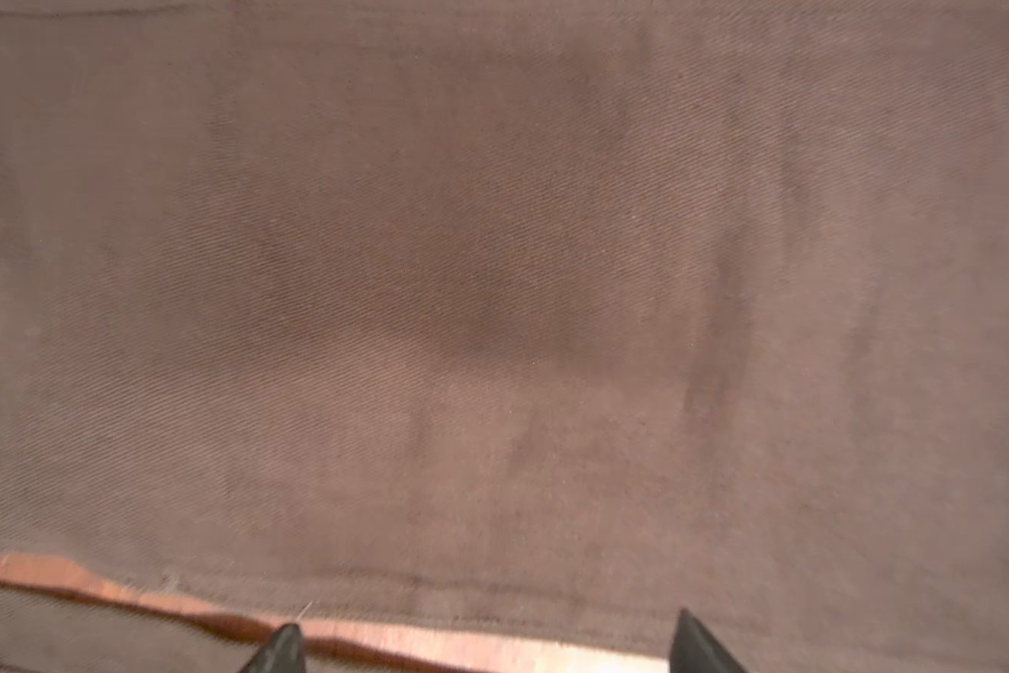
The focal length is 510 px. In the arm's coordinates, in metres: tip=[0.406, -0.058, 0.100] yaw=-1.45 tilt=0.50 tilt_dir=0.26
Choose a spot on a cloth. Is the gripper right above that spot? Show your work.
Cloth: at (567, 290)
Spot straight below the gripper: (512, 501)
Gap right in the picture ≈ 0.019 m
Gap up in the picture ≈ 0.069 m
Picture right, in the arm's axes = (cos(yaw), sin(yaw)) = (cos(-1.45), sin(-1.45)) = (0.121, -0.993)
Picture up, in the arm's axes = (-sin(yaw), cos(yaw)) = (0.993, 0.121)
Move = gap right × picture right + gap up × picture up = 0.019 × (0.121, -0.993) + 0.069 × (0.993, 0.121) = (0.071, -0.011) m
Goal = tip + move = (0.406, -0.058) + (0.071, -0.011) = (0.477, -0.069) m
Distance to move = √(0.071² + (-0.011)²) = 0.072 m
Lined up (within 0.02 m)? 0.072 ≥ 0.02, so no
